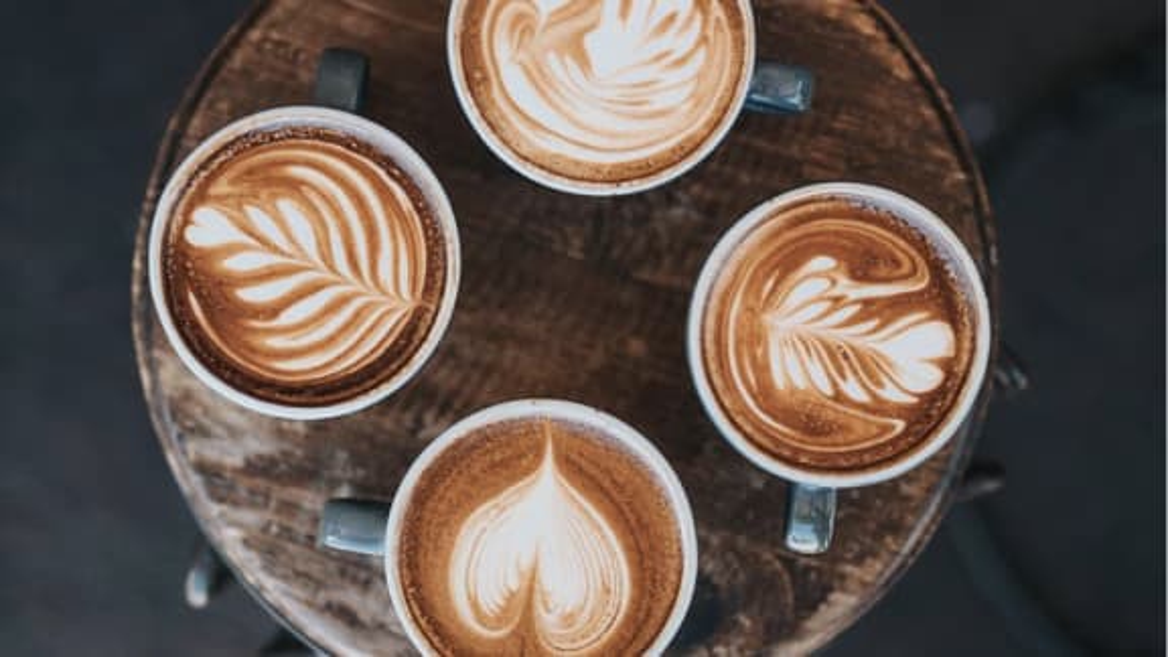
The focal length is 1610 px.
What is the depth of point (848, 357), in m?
0.533
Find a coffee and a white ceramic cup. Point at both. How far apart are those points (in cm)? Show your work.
Coffee: pixel (303, 264), depth ≈ 52.1 cm
White ceramic cup: pixel (826, 483), depth ≈ 51.1 cm
Gap in the image plane ≈ 18.2 cm
Depth gap = 52.1 - 51.1 = 1.0 cm
Total distance = √(gap in the image plane² + depth gap²) = √(18.2² + 1.0²) = 18.2 cm
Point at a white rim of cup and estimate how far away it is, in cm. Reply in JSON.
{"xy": [317, 122], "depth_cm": 51.5}
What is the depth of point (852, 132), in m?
0.559
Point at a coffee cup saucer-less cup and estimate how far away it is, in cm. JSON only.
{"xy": [842, 321], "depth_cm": 53.4}
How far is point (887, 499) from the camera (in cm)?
56.2
